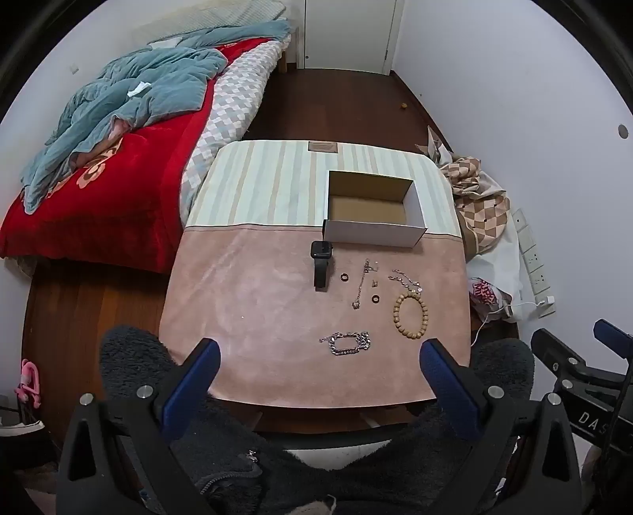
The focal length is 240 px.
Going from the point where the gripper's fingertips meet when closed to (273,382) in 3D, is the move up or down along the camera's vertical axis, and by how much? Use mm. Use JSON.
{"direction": "down", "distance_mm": 141}

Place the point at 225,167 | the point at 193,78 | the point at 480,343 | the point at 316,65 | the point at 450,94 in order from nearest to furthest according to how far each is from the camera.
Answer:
the point at 225,167 → the point at 193,78 → the point at 480,343 → the point at 450,94 → the point at 316,65

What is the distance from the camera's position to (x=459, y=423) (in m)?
0.068

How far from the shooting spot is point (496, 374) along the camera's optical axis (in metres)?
0.293

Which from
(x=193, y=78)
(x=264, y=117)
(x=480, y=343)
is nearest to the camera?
(x=193, y=78)

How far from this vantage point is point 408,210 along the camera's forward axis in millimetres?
474

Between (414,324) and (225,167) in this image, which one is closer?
(414,324)

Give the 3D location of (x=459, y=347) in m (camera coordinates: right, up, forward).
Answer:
(0.260, -0.145, 0.376)

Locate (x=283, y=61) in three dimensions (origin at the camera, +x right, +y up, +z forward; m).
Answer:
(-0.332, 1.949, 1.648)

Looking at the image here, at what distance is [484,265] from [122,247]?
1.251m

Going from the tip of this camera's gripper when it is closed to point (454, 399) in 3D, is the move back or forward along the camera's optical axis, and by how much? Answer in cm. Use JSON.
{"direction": "back", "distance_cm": 5.6}

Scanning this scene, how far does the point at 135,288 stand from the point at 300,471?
98.4 cm

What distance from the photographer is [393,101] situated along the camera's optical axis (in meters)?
1.561

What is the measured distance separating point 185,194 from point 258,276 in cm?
27.5

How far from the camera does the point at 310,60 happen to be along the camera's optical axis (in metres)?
1.720

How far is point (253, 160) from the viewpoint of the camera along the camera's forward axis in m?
0.538

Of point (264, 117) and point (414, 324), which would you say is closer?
point (414, 324)

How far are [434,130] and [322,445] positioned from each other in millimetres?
1794

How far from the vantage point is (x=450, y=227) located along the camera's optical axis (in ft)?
1.592

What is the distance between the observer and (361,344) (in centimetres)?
37.5

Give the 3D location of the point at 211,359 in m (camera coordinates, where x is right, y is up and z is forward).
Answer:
(-0.051, -0.043, 0.102)

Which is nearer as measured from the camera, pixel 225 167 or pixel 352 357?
pixel 352 357

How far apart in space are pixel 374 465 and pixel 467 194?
959mm

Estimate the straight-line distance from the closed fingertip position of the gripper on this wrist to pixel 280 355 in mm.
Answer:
261

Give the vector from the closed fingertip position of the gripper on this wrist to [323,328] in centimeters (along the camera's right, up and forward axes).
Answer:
(0.8, -6.1, 25.5)

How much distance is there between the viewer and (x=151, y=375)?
0.292 metres

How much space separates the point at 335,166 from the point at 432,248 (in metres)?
0.292
